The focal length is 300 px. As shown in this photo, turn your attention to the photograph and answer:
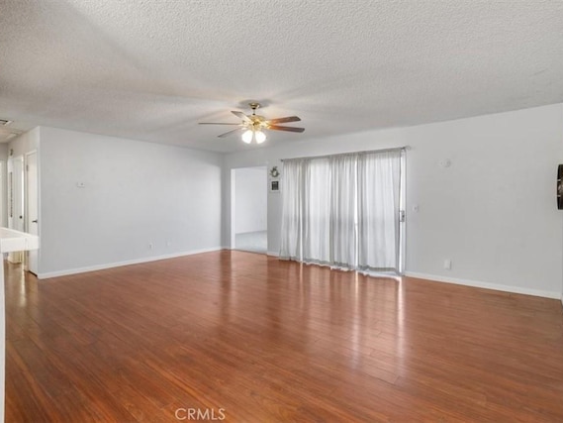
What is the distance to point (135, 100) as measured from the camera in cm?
372

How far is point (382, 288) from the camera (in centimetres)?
449

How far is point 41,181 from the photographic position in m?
4.94

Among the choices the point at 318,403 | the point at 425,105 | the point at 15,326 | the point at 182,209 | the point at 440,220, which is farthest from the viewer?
the point at 182,209

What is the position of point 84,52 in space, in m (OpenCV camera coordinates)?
(-1.64, -1.33, 2.50)

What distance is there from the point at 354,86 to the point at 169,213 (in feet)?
16.5

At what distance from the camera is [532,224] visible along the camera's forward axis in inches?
162

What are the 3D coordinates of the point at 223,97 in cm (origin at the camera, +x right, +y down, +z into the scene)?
(-70, -136, 362)

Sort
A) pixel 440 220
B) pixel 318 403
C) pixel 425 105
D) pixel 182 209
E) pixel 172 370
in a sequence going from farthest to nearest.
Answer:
1. pixel 182 209
2. pixel 440 220
3. pixel 425 105
4. pixel 172 370
5. pixel 318 403

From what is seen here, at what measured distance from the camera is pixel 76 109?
4.06 m

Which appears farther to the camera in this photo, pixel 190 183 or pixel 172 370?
pixel 190 183

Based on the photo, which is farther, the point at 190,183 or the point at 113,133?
the point at 190,183

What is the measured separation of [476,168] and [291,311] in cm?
341

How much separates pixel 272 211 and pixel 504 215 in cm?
428

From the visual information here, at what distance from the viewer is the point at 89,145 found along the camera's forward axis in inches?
217

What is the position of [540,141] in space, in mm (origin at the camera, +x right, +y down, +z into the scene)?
(3389, -920, 4055)

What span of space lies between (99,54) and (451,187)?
479 cm

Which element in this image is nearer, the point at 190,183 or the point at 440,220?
the point at 440,220

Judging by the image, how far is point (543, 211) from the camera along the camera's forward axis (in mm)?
4048

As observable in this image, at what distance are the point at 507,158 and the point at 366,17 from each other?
11.2 feet

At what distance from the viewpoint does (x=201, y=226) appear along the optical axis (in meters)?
7.49

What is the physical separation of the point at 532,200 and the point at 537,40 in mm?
2488

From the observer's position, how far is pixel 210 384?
215 cm
